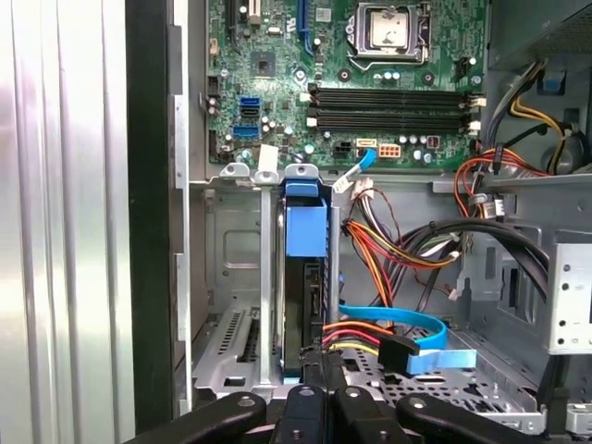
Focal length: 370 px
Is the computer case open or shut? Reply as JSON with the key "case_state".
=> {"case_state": "open"}
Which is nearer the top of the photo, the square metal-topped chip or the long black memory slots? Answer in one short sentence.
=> The square metal-topped chip is above the long black memory slots.
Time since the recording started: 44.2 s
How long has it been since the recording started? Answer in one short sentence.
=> It has been 44.2 s since the recording started.
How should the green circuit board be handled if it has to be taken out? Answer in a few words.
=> Gently, by its edges.
Depth comparison between the point at column 215, row 201 and the point at column 287, row 379: which is farther?
=> point at column 215, row 201
